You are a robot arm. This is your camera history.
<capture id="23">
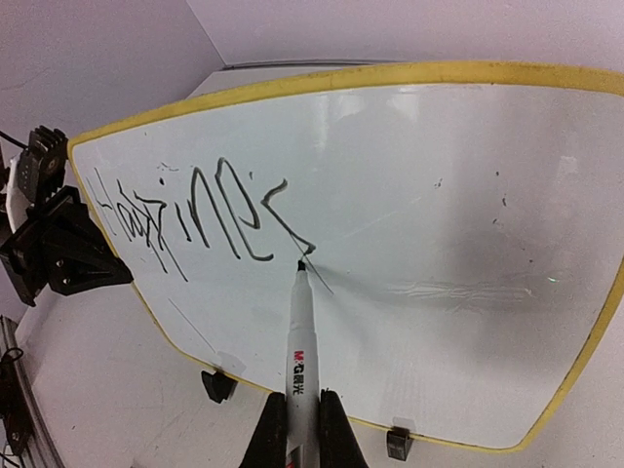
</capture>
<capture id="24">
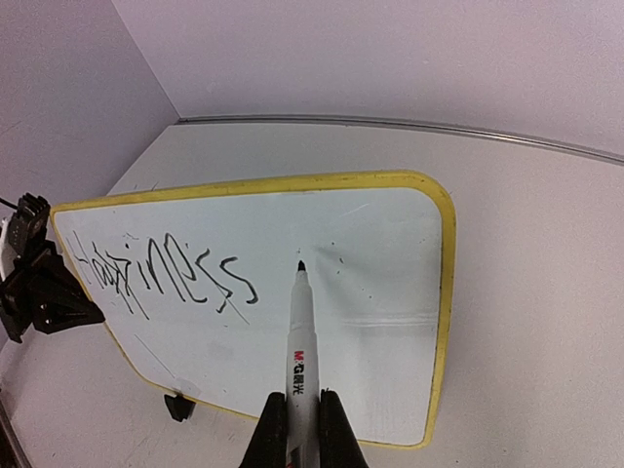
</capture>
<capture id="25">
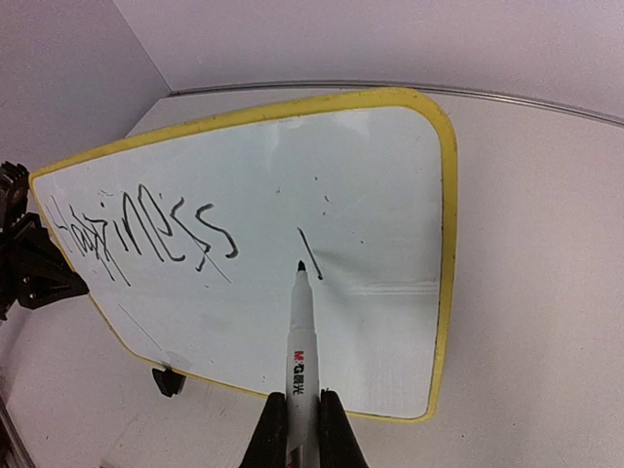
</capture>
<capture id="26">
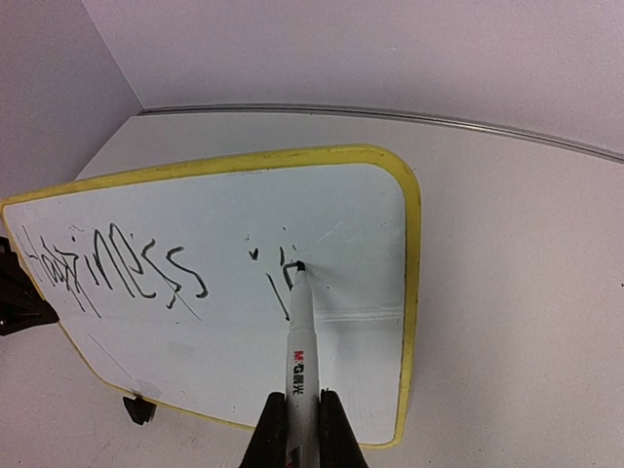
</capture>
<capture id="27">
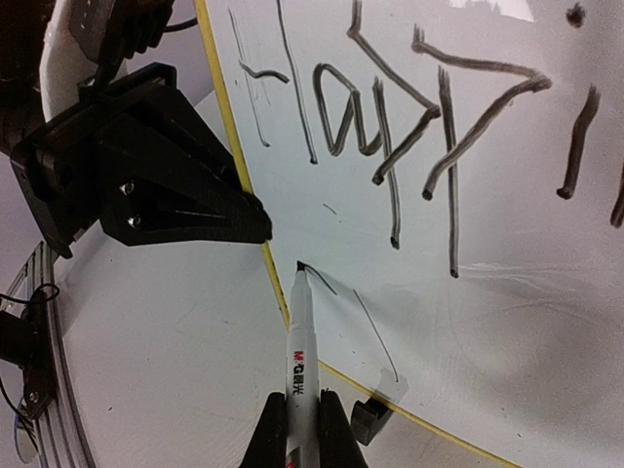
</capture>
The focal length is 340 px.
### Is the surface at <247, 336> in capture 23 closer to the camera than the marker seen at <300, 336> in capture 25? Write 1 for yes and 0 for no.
0

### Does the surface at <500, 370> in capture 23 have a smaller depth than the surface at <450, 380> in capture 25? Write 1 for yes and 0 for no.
1

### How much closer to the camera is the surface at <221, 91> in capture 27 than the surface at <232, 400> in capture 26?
11.2 centimeters

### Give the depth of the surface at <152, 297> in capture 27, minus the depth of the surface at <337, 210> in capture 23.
19.3 centimeters

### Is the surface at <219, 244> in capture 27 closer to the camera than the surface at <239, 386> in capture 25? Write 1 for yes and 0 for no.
0

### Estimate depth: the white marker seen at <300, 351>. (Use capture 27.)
10.3 centimeters

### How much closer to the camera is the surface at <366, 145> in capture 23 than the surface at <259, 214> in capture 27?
3.6 centimeters

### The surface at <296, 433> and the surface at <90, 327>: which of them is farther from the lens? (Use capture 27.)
The surface at <90, 327>

